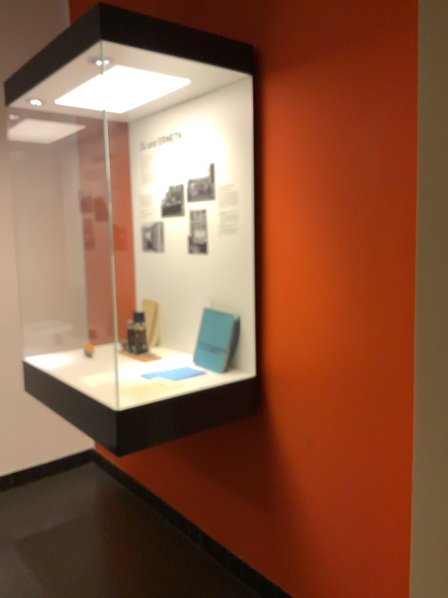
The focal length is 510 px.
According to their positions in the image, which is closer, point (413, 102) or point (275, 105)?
point (413, 102)

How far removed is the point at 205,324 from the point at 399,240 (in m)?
0.88

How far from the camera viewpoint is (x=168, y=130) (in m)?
2.25

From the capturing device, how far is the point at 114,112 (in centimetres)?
231

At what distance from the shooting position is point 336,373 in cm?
164

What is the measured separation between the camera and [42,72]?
5.92 ft

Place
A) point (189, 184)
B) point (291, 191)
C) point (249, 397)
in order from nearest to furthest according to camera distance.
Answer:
point (291, 191) < point (249, 397) < point (189, 184)

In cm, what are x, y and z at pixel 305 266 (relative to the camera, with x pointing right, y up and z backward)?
(28, 9, -170)

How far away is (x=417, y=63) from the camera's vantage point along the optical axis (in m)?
1.18

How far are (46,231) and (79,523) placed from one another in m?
1.62

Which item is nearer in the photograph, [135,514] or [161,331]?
[161,331]

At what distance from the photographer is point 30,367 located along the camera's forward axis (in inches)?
83.7

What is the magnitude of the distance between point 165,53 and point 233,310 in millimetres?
937

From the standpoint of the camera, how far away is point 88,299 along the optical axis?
3148 mm

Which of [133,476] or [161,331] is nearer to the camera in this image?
[161,331]

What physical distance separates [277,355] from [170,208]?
89cm

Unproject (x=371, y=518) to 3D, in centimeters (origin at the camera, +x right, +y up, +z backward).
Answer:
(46, -70, -157)

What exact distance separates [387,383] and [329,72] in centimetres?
96

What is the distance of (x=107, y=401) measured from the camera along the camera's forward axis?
166cm

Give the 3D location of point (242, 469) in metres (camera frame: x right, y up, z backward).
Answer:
(0.08, -0.72, -2.06)

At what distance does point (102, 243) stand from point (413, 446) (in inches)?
84.9

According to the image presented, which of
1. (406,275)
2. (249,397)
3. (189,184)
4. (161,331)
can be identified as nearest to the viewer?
(406,275)

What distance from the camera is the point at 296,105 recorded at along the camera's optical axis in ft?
5.47
